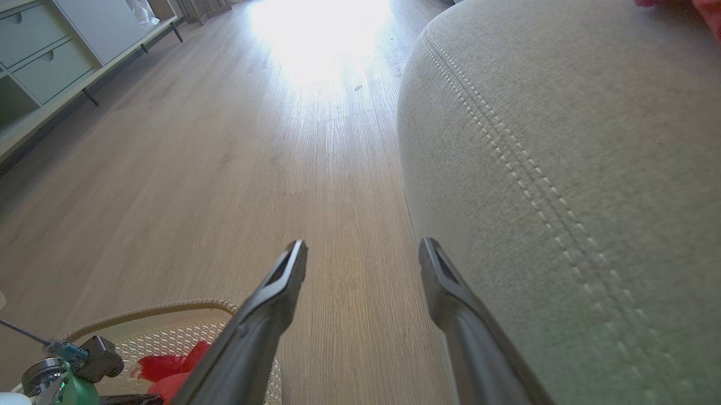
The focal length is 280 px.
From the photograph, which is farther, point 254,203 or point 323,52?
point 323,52

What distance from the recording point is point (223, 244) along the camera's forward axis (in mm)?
583

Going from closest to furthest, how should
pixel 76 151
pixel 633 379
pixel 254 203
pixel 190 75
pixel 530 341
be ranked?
pixel 633 379 < pixel 530 341 < pixel 254 203 < pixel 76 151 < pixel 190 75

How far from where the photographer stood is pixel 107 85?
1664 mm

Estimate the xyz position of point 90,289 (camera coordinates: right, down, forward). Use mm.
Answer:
(-578, 192, 576)

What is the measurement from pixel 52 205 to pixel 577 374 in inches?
50.78

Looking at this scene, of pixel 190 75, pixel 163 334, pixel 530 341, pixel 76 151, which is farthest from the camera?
pixel 190 75

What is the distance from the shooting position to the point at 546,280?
0.116m

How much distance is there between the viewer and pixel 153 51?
1985mm

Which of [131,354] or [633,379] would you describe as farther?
[131,354]

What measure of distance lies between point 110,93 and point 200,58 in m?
0.550

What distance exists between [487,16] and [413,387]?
418 mm

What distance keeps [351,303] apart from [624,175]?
40.2 cm

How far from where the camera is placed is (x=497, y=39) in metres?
0.203

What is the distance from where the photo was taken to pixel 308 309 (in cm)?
45.2

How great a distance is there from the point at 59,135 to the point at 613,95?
1923 millimetres

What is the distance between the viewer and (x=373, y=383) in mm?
367

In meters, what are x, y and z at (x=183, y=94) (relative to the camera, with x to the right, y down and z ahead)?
(-0.795, -0.483, 1.243)

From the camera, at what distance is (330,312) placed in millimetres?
442

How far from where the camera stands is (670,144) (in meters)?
0.099

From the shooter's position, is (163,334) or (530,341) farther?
(163,334)

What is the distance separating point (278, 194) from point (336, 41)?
37.47 inches

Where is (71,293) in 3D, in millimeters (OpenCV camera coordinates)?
(-631, 203, 583)
